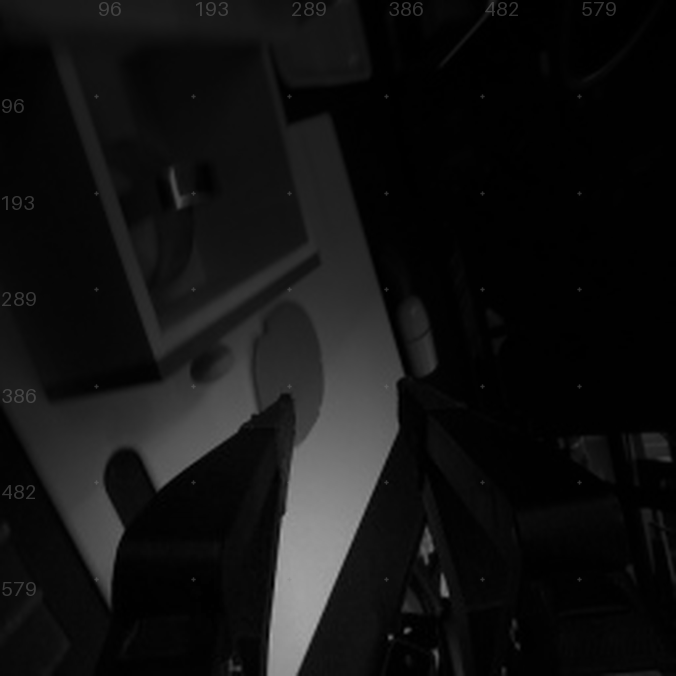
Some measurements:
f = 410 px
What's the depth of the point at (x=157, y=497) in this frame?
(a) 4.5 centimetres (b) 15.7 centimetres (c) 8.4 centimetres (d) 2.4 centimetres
c
